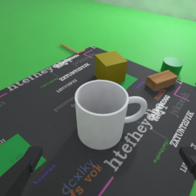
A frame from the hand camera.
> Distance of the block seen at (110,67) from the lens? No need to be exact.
14 inches.
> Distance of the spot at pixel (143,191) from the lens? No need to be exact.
9 inches.
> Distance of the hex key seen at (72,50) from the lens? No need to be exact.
19 inches.
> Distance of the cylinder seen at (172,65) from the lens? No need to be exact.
16 inches.
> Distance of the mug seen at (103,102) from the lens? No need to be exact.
12 inches.
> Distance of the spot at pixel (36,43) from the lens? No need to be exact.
21 inches.
